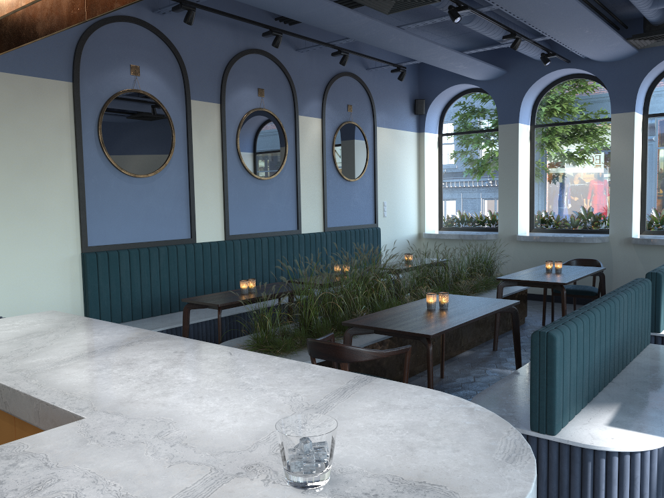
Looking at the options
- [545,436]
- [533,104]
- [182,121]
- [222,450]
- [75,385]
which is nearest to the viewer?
[222,450]

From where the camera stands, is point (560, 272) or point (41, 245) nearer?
point (41, 245)

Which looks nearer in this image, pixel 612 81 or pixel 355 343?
pixel 355 343

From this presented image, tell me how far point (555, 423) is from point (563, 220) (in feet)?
22.7

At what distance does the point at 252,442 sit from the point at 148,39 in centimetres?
553

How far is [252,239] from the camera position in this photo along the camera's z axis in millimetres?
6998

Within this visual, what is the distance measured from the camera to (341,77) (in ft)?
27.3

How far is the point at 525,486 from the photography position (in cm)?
102

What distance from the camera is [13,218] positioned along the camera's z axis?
16.2 feet

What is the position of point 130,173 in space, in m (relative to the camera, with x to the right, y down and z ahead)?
(-1.95, -0.73, 5.75)

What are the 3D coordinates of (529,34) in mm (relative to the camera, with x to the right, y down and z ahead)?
(2614, -2845, 7877)

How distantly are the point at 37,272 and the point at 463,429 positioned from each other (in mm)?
4765

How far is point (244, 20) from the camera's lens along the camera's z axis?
614 cm

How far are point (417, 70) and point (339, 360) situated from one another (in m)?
7.63

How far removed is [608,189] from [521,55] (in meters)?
2.37

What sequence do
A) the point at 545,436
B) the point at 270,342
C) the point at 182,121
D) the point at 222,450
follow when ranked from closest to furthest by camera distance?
the point at 222,450 < the point at 545,436 < the point at 270,342 < the point at 182,121

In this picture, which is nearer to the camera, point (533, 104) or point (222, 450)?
point (222, 450)

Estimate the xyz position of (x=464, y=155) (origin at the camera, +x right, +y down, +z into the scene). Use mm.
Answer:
(2255, -1585, 10083)

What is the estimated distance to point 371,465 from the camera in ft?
3.63

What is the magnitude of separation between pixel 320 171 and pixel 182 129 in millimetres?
2300

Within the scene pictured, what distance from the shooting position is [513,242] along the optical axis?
917 cm

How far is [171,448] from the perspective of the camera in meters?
1.20

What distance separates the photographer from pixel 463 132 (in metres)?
10.0
